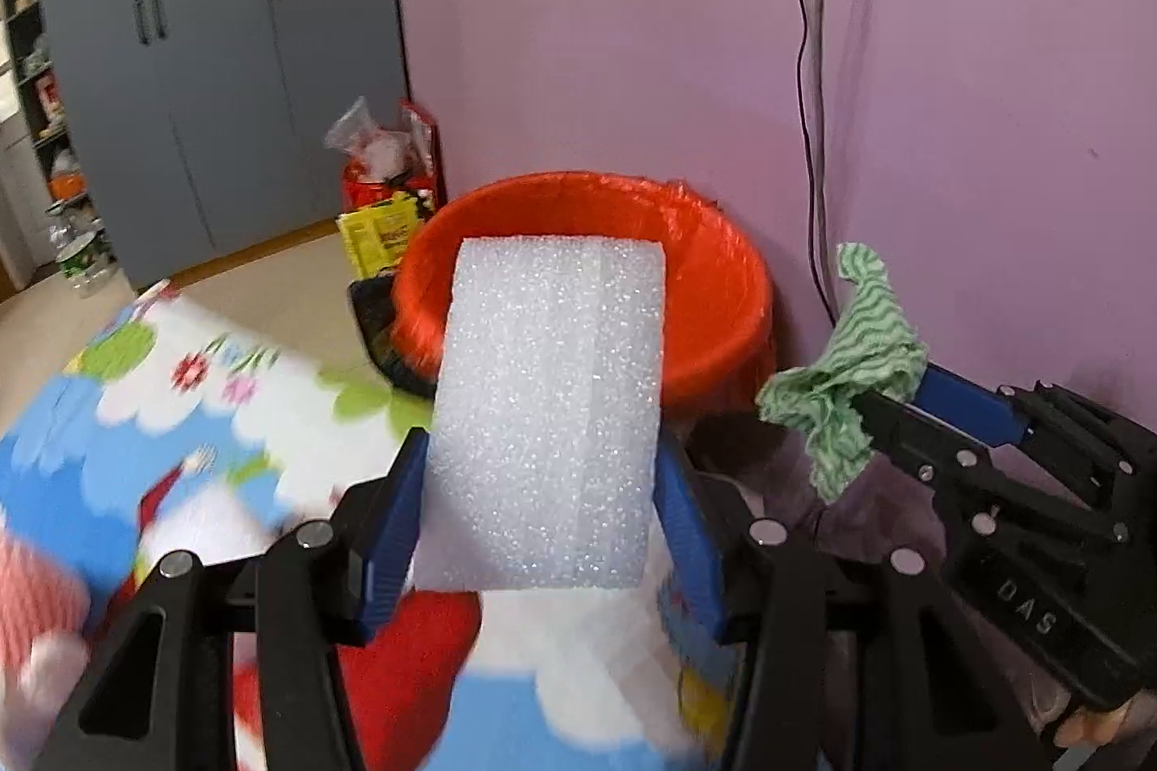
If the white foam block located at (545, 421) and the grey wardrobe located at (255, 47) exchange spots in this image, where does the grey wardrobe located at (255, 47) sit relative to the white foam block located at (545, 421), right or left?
Right
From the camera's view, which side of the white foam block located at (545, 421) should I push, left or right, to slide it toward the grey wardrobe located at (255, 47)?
Right
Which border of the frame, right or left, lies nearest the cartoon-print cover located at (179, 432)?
Left
